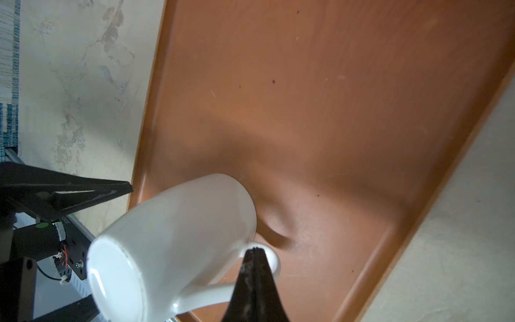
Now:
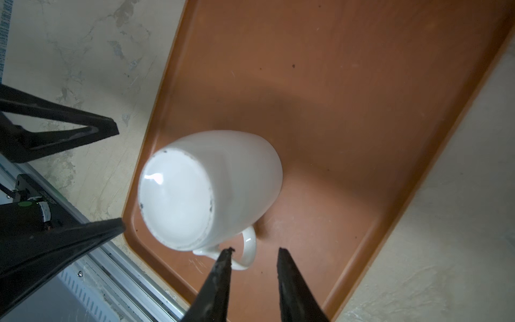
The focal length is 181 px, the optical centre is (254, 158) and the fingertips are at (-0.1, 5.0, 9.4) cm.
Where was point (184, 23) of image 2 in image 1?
[162, 44]
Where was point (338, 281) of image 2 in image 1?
[336, 317]
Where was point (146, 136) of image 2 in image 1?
[135, 168]
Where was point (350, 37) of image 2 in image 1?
[334, 45]
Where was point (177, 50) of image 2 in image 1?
[158, 72]
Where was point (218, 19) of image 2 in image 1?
[194, 37]
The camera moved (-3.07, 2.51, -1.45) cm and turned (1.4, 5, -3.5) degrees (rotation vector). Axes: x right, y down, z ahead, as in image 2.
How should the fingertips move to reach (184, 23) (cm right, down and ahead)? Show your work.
Same point in image 1: (162, 44)
Lens distortion: small
Without the rotation = (162, 44) rotated by (-1.4, -5, 3.5) degrees = (150, 39)
Parallax in x = 150 - 184 = -34 px
Pixels from centre = 150 - 254 = -104 px
Depth = (focal length · move right - pixels from centre · move ahead) / parallax = (181 · (-3.07) - (-104) · (-1.45)) / (-34) = (-555.67 - 150.8) / (-34) = -706.47 / (-34) = 20.8 cm
Right of the camera ≈ -8.1 cm
Down from the camera ≈ -14.6 cm
From the fingertips = (right, down, depth) - fingertips = (-8.1, -14.6, 20.8) - (-0.1, 5.0, 9.4) = (-8.0, -19.6, 11.4) cm
Between the fingers? no
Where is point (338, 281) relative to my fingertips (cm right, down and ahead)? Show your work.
Same point in image 1: (336, 317)
Lens distortion: small
Without the rotation = (336, 317) rotated by (-1.4, -5, 3.5) degrees = (309, 324)
Parallax in y = 324 - 281 = 43 px
Pixels from centre = 324 - 158 = 166 px
Depth = (focal length · move down - pixels from centre · move ahead) / parallax = (181 · 2.51 - 166 · (-1.45)) / 43 = (454.31 - (-240.7)) / 43 = 695.01 / 43 = 16.2 cm
Right of the camera ≈ 7.5 cm
Down from the camera ≈ 10.3 cm
From the fingertips = (right, down, depth) - fingertips = (7.5, 10.3, 16.2) - (-0.1, 5.0, 9.4) = (7.6, 5.3, 6.8) cm
Between the fingers? no
